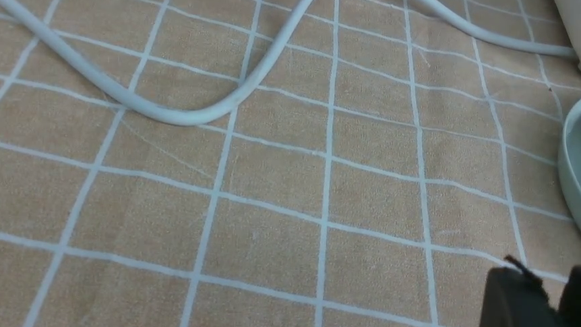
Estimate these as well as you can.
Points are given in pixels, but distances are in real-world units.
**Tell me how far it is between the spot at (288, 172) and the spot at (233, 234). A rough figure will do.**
46 millimetres.

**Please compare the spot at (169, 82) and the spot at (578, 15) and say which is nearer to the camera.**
The spot at (169, 82).

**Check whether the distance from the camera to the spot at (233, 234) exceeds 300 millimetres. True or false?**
False.

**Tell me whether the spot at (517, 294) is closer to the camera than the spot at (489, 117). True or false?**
True.

